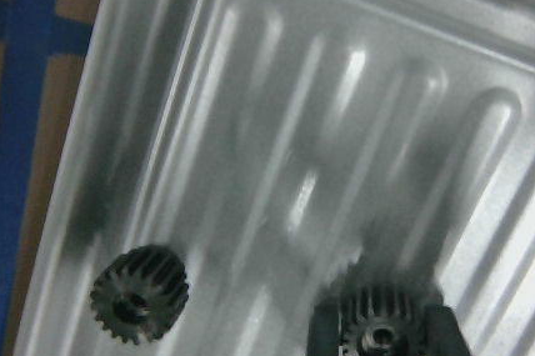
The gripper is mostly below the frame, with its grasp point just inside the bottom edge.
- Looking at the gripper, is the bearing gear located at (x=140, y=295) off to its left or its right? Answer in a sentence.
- Aligning the TCP with the bearing gear located at (x=140, y=295) requires a shift to the left.
